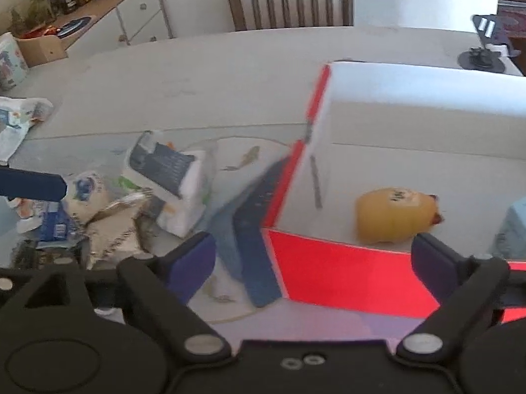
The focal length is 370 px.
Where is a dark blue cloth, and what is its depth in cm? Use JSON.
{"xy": [249, 225], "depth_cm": 36.5}
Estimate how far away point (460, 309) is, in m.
0.067
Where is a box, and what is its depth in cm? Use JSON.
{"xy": [363, 274], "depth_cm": 23.4}
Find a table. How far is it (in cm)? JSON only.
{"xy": [174, 70], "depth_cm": 62.3}
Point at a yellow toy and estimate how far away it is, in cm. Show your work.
Location: (393, 215)
Edges: (397, 188), (399, 244)
Apparent span = sqrt((399 - 397)**2 + (244 - 188)**2) = 56 px
True span ~ 5.0 cm
Depth = focal length * true span / apparent span = 370 * 5.0 / 56 = 33.0 cm
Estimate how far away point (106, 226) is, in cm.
31.5
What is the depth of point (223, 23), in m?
1.361
